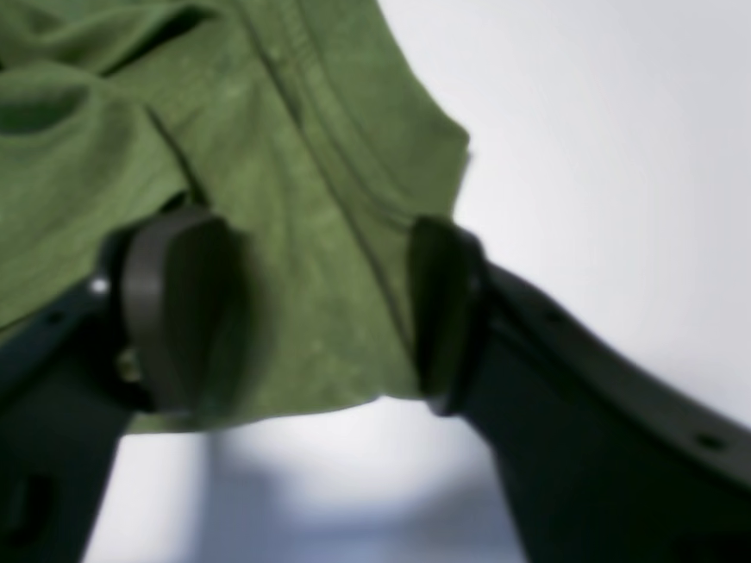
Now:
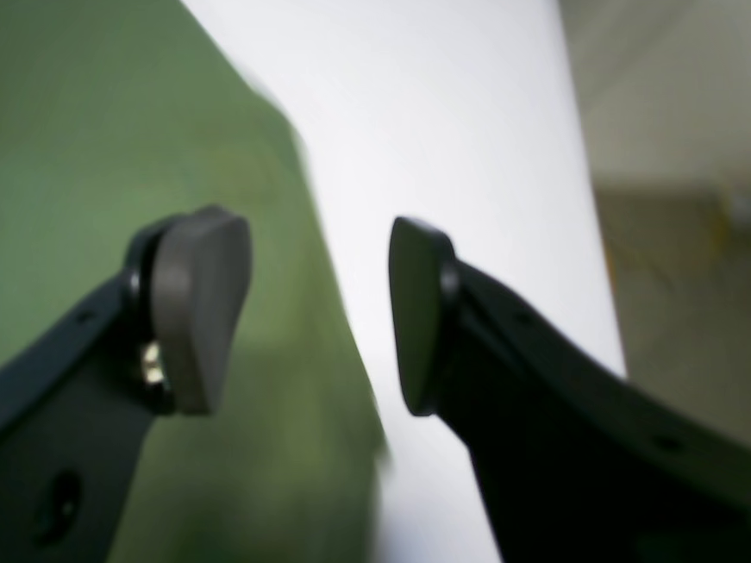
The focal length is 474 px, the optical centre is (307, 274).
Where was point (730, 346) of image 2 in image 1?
out of view
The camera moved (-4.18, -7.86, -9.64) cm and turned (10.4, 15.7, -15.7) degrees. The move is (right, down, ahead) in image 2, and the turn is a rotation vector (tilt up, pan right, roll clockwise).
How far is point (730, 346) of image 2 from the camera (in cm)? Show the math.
In image 1: out of view, so can't triangulate
Depth by eye ≈ 108.2 cm
